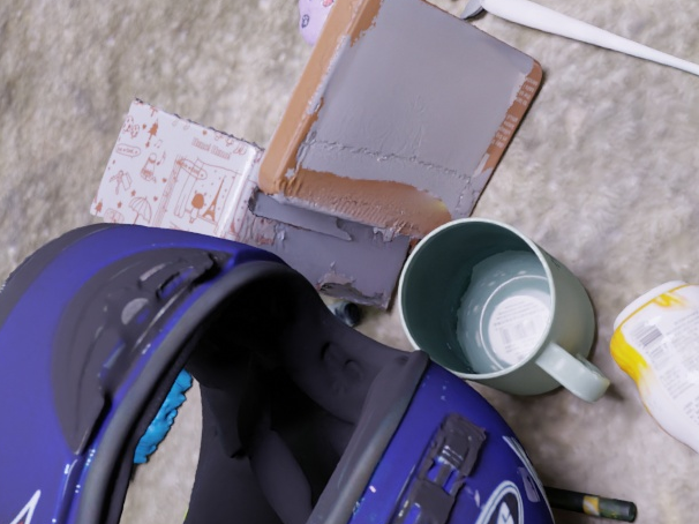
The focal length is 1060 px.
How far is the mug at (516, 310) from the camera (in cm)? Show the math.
Endpoints: (411, 254), (609, 386)
Physical size ~ 12.9 cm
Apparent size = sqrt((609 - 411)**2 + (386 - 254)**2) = 238 px
Depth = focal length * physical size / apparent size = 1060 * 12.9 / 238 = 57.5 cm
